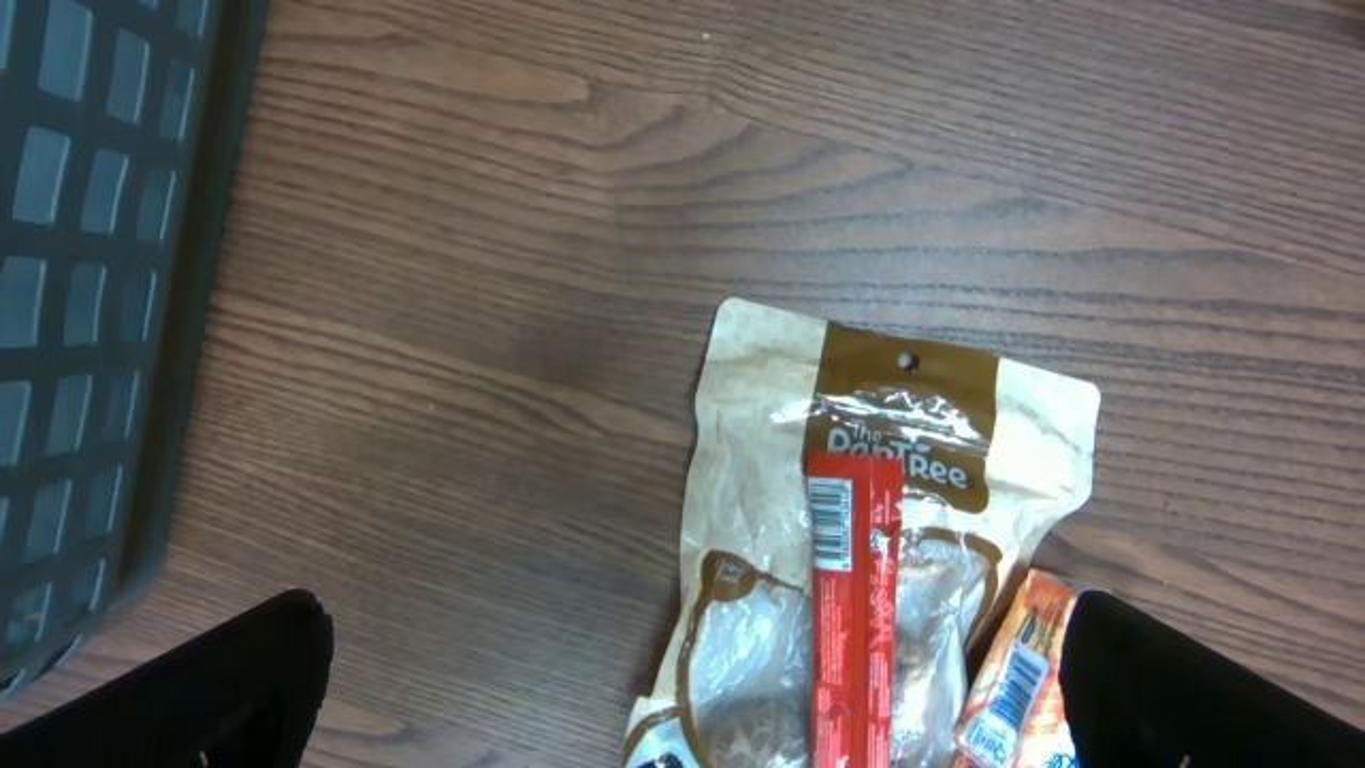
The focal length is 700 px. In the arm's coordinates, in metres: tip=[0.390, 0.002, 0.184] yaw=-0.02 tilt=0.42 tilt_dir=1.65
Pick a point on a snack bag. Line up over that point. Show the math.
Snack bag: pixel (813, 387)
Spot straight below the gripper: (702, 453)
Gap right in the picture: about 0.042 m
Gap up in the picture: about 0.027 m
Picture right, in the arm's axes = (cos(yaw), sin(yaw)) = (cos(-0.02), sin(-0.02)) = (1.000, -0.020)
Picture up, in the arm's axes = (-sin(yaw), cos(yaw)) = (0.020, 1.000)
Move = gap right * picture right + gap up * picture up = 0.042 * (1.000, -0.020) + 0.027 * (0.020, 1.000) = (0.043, 0.026) m
Goal = tip + move = (0.390, 0.002) + (0.043, 0.026) = (0.433, 0.028) m
Distance to move = sqrt(0.043^2 + 0.026^2) = 0.050 m
Lined up before moving (within 0.02 m)? 0.050 >= 0.02, so no
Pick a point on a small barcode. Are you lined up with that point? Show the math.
Small barcode: pixel (826, 489)
Spot straight below the gripper: (702, 453)
Gap right in the picture: about 0.045 m
Gap up in the picture: about -0.009 m
Picture right, in the arm's axes = (cos(yaw), sin(yaw)) = (cos(-0.02), sin(-0.02)) = (1.000, -0.020)
Picture up, in the arm's axes = (-sin(yaw), cos(yaw)) = (0.020, 1.000)
Move = gap right * picture right + gap up * picture up = 0.045 * (1.000, -0.020) + (-0.009) * (0.020, 1.000) = (0.045, -0.010) m
Goal = tip + move = (0.390, 0.002) + (0.045, -0.010) = (0.435, -0.008) m
Distance to move = sqrt(0.045^2 + (-0.010)^2) = 0.046 m
Lined up (within 0.02 m)? 0.046 >= 0.02, so no
